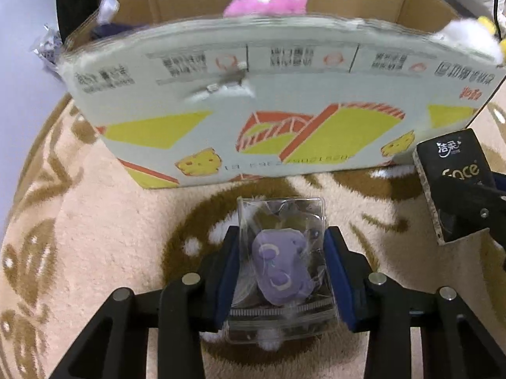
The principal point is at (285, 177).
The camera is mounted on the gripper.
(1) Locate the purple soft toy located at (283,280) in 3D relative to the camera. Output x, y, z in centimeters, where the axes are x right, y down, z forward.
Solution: (0.0, 5.1, 10.4)
